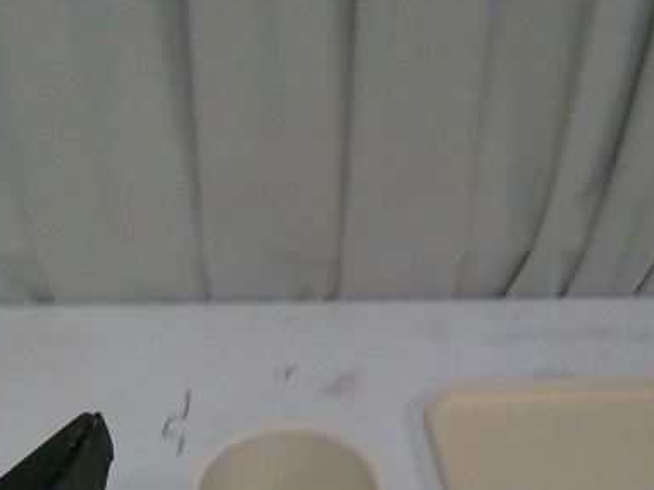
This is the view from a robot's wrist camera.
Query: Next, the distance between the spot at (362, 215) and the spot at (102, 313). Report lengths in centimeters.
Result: 25.3 cm
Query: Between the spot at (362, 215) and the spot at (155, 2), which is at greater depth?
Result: the spot at (362, 215)
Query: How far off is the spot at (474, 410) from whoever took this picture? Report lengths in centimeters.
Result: 50.3 cm
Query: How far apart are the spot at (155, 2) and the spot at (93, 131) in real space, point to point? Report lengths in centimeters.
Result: 10.8 cm
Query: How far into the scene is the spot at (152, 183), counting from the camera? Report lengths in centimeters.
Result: 54.7 cm
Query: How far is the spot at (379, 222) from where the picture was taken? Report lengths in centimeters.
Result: 57.5 cm
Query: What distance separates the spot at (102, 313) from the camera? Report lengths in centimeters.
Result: 61.7 cm
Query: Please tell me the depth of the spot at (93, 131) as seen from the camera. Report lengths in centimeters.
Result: 51.9 cm
